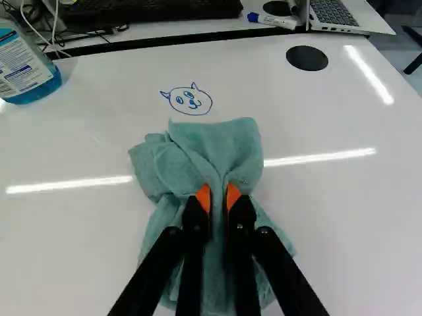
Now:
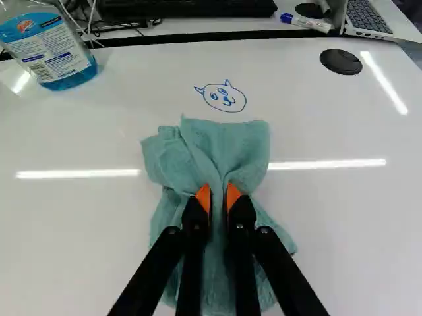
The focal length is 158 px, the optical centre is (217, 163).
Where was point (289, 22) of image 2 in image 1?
[256, 21]
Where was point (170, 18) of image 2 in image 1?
[137, 23]
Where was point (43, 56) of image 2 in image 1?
[2, 71]
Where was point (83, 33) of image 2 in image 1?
[48, 44]
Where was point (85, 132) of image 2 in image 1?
[47, 145]
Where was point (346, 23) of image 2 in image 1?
[311, 18]
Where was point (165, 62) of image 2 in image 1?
[130, 68]
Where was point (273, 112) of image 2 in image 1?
[239, 112]
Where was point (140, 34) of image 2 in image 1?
[106, 41]
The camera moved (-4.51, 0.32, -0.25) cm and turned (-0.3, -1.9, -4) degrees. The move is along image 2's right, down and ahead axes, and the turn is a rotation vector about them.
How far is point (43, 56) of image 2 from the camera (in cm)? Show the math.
Same point in image 1: (2, 71)
Lens distortion: too large to triangulate
Depth ≈ 24.8 cm
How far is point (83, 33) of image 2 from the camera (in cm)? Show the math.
Same point in image 1: (48, 44)
Lens distortion: too large to triangulate
Depth ≈ 37.1 cm
